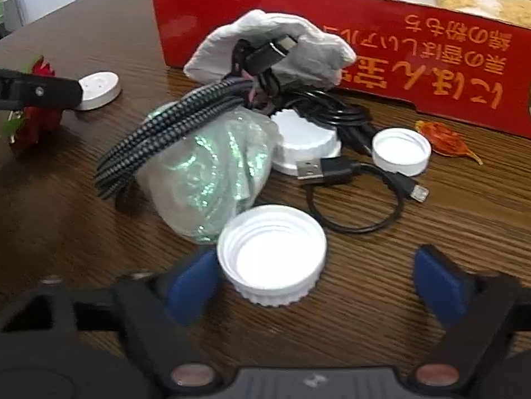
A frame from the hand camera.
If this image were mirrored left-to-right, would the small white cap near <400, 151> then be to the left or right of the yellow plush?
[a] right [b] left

a

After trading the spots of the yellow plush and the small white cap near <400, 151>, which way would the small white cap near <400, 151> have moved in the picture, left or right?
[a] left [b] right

b

